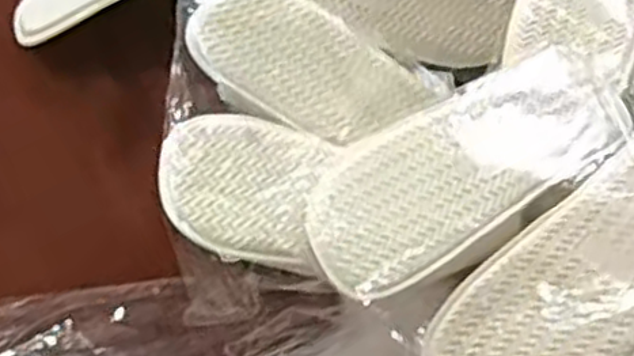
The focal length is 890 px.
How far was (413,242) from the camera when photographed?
0.546 meters

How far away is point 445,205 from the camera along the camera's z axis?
557 millimetres

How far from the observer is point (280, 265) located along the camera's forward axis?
55.6 centimetres

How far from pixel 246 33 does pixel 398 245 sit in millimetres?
195

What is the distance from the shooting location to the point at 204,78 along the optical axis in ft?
1.993

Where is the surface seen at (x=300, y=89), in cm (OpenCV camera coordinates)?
(-1.1, -6.4, 63.2)

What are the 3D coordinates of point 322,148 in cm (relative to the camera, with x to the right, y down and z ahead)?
(0.4, -2.0, 61.3)

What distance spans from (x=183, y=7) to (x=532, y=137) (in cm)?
25.7

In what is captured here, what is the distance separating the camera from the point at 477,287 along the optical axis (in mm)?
528

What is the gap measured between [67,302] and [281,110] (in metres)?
0.194

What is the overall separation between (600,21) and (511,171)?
0.164 metres

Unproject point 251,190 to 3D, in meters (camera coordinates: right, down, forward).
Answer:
(-0.042, 0.008, 0.576)

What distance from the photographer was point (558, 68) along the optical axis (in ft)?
1.970

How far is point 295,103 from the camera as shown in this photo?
62.6 cm

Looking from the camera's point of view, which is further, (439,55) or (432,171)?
(439,55)

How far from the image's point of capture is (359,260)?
544mm

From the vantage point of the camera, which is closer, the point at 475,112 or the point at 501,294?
the point at 501,294

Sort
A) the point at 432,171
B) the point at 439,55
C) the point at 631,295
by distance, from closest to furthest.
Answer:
the point at 631,295
the point at 432,171
the point at 439,55

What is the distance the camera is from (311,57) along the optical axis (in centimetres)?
64.2

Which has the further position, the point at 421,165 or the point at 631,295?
the point at 421,165

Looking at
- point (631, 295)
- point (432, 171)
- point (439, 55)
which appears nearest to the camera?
point (631, 295)

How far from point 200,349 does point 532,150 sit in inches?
9.91

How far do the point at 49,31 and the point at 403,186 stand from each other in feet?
1.070
